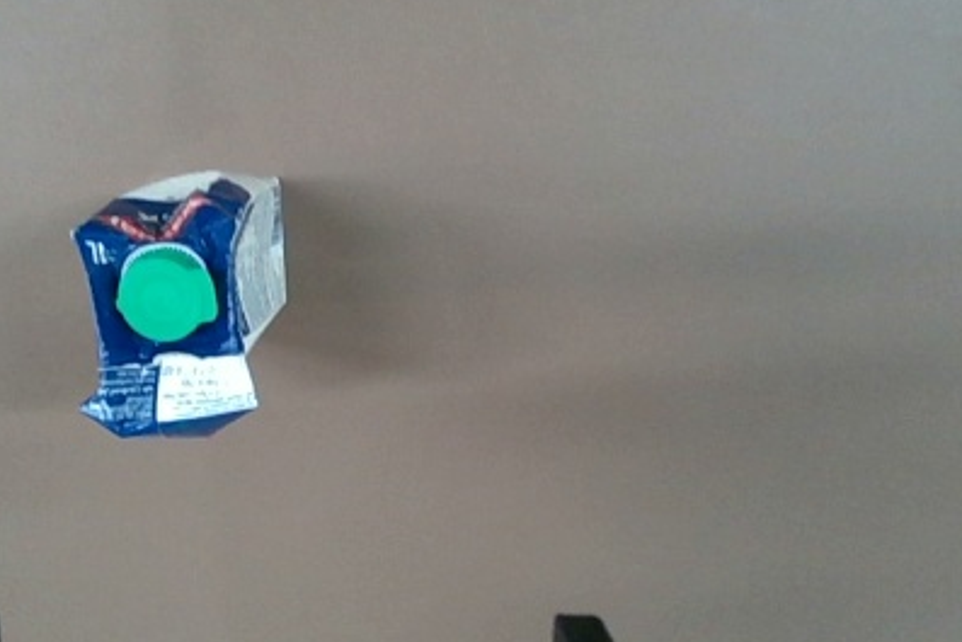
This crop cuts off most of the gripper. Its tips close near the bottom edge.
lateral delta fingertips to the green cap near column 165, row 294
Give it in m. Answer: Left: 0.050m.
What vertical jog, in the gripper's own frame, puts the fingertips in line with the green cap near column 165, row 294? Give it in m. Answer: Up: 0.042m.
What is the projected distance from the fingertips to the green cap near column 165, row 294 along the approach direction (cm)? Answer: Roughly 16.4cm.
